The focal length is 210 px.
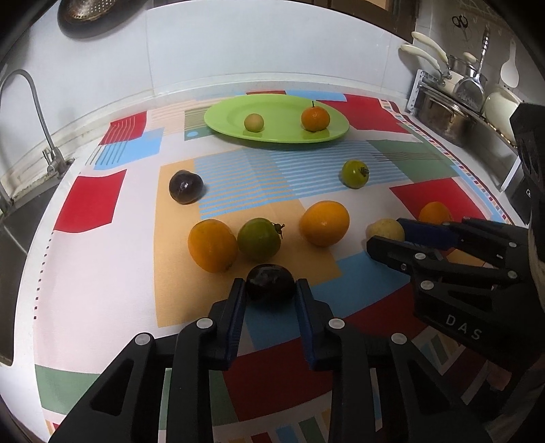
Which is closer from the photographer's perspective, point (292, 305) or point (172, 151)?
point (292, 305)

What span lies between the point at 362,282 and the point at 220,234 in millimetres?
100

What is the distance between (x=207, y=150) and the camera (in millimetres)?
231

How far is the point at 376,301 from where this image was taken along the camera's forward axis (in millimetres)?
124

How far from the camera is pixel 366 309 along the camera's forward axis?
12.1 centimetres

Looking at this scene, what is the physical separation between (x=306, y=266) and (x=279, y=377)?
7.5 cm

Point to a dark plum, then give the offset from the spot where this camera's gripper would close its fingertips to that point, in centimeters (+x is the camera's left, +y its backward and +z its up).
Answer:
(270,283), offset (-0.1, 2.5, 0.8)

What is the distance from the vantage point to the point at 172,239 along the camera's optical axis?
0.488 ft

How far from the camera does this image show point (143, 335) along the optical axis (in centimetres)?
6.4

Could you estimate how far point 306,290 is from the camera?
10.3 centimetres

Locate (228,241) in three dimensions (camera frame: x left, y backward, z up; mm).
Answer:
(25, -124, -6)

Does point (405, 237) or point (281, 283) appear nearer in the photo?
point (281, 283)

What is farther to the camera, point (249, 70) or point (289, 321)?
point (249, 70)

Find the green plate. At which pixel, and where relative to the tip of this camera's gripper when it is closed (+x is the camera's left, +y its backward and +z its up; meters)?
(231, 117), offset (0.060, -0.153, 0.210)

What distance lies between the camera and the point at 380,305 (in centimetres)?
12.2

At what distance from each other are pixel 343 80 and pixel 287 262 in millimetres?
508

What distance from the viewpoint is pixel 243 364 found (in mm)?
99

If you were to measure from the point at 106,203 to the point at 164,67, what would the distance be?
0.997 ft

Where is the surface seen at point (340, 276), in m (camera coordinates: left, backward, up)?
(-0.048, -0.136, -0.031)
